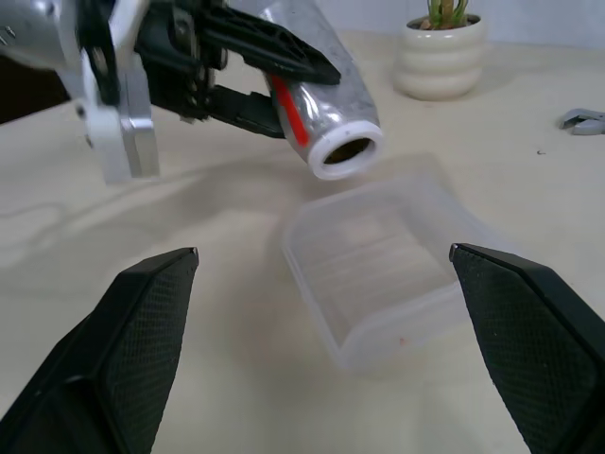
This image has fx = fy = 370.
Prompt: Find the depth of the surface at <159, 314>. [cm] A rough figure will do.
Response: 8

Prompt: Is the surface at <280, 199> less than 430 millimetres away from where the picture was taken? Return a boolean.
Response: True

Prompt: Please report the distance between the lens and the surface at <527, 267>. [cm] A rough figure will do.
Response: 8

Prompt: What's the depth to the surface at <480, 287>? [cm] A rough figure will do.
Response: 9

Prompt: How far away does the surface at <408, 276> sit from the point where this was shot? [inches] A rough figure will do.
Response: 9

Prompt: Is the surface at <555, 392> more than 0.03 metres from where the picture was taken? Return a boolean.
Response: True

